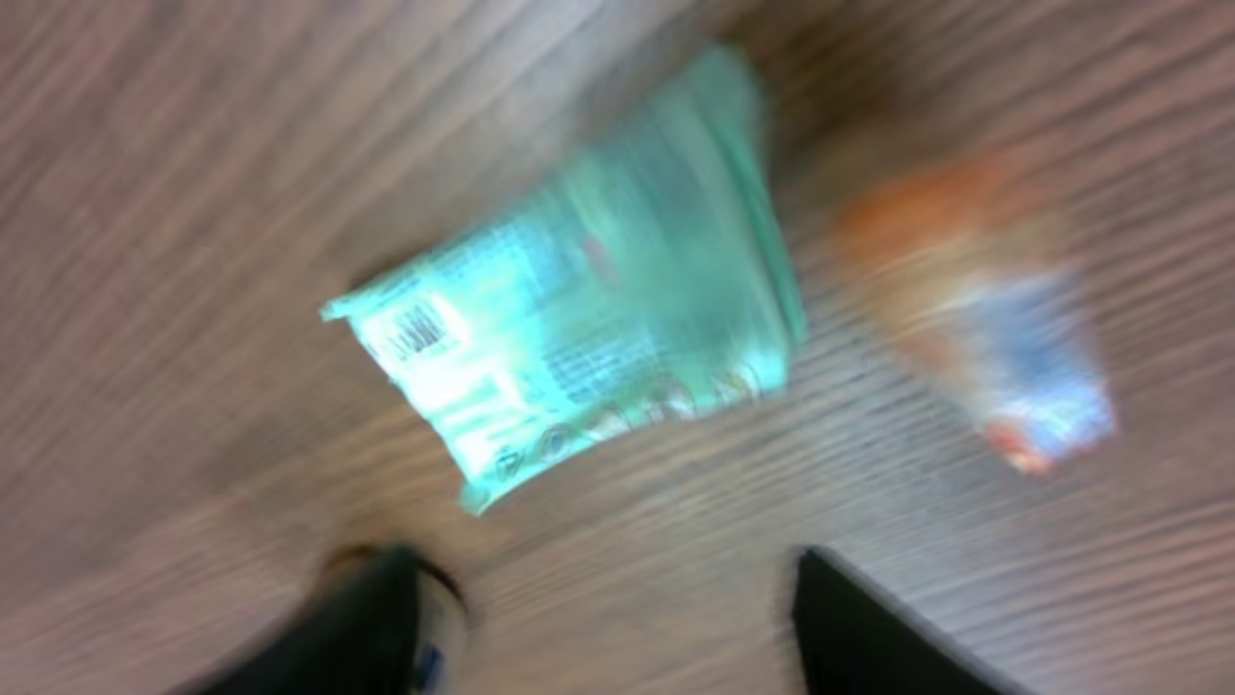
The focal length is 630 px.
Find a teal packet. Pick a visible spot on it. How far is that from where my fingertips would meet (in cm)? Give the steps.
Where the fingertips would meet: at (610, 575), depth ≈ 9.5 cm
Teal packet: at (599, 321), depth ≈ 16.3 cm
Ahead = object depth - fingertip depth = 16.3 - 9.5 = 6.8 cm
Right of the fingertips ≈ -0.3 cm
Down from the fingertips ≈ -4.1 cm
Distance = √(ahead² + right² + down²) = √(6.8² + (-0.3)² + (-4.1)²) = 7.9 cm
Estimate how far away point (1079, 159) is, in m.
0.154
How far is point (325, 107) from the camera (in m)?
0.164
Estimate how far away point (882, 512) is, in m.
0.216
